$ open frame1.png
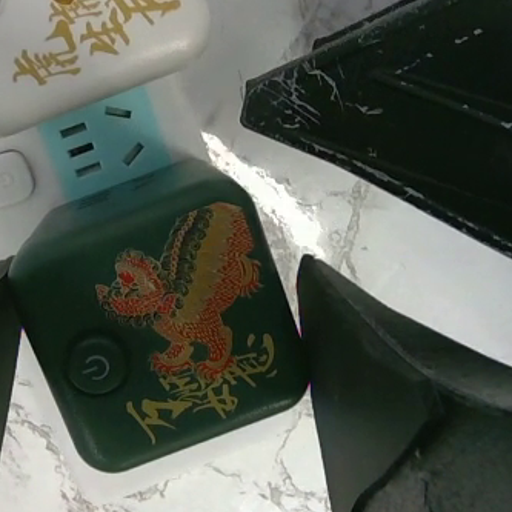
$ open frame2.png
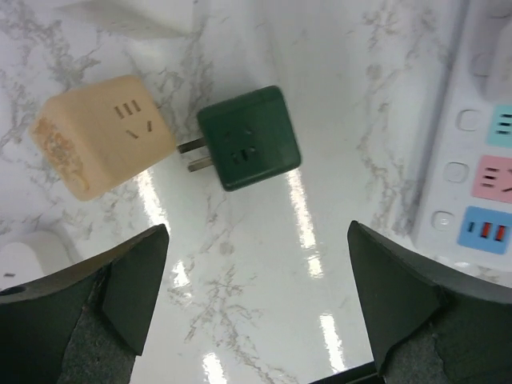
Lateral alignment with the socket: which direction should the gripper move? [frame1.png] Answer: left
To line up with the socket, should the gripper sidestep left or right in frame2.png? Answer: right
